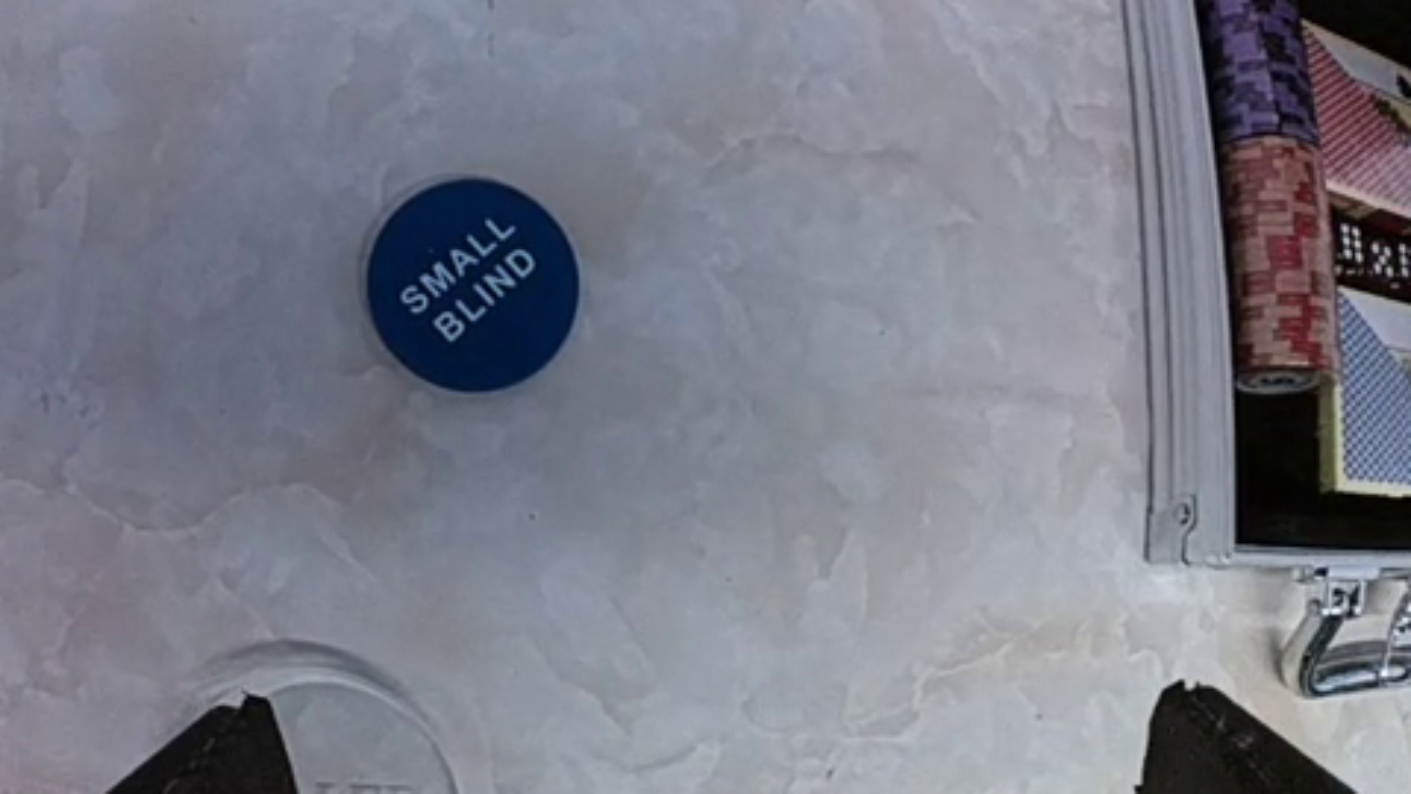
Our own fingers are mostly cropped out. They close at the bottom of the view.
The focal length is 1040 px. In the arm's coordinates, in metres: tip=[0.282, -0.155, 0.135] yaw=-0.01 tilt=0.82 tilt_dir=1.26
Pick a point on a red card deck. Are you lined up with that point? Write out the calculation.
Red card deck: pixel (1368, 124)
Spot straight below the gripper: (534, 671)
Offset right in the picture: about 0.270 m
Offset up in the picture: about 0.152 m
Picture right, in the arm's axes = (cos(yaw), sin(yaw)) = (cos(-0.01), sin(-0.01)) = (1.000, -0.010)
Picture up, in the arm's axes = (-sin(yaw), cos(yaw)) = (0.010, 1.000)
Move = offset right * picture right + offset up * picture up = 0.270 * (1.000, -0.010) + 0.152 * (0.010, 1.000) = (0.272, 0.149) m
New position = tip + move = (0.282, -0.155) + (0.272, 0.149) = (0.554, -0.006) m
Distance to move = sqrt(0.272^2 + 0.149^2) = 0.310 m
Lined up (within 0.02 m)? 0.310 >= 0.02, so no
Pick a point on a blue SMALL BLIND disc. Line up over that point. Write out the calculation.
Blue SMALL BLIND disc: pixel (471, 283)
Spot straight below the gripper: (534, 671)
Offset right in the picture: about -0.016 m
Offset up in the picture: about 0.086 m
Picture right, in the arm's axes = (cos(yaw), sin(yaw)) = (cos(-0.01), sin(-0.01)) = (1.000, -0.010)
Picture up, in the arm's axes = (-sin(yaw), cos(yaw)) = (0.010, 1.000)
Move = offset right * picture right + offset up * picture up = -0.016 * (1.000, -0.010) + 0.086 * (0.010, 1.000) = (-0.015, 0.086) m
New position = tip + move = (0.282, -0.155) + (-0.015, 0.086) = (0.267, -0.069) m
Distance to move = sqrt((-0.015)^2 + 0.086^2) = 0.087 m
Lined up before the move (within 0.02 m)? 0.087 >= 0.02, so no
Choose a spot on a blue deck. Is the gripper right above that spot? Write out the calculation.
Blue deck: pixel (1400, 398)
Spot straight below the gripper: (534, 671)
Offset right in the picture: about 0.259 m
Offset up in the picture: about 0.057 m
Picture right, in the arm's axes = (cos(yaw), sin(yaw)) = (cos(-0.01), sin(-0.01)) = (1.000, -0.010)
Picture up, in the arm's axes = (-sin(yaw), cos(yaw)) = (0.010, 1.000)
Move = offset right * picture right + offset up * picture up = 0.259 * (1.000, -0.010) + 0.057 * (0.010, 1.000) = (0.260, 0.054) m
New position = tip + move = (0.282, -0.155) + (0.260, 0.054) = (0.542, -0.101) m
Distance to move = sqrt(0.260^2 + 0.054^2) = 0.266 m
Lined up (within 0.02 m)? 0.266 >= 0.02, so no
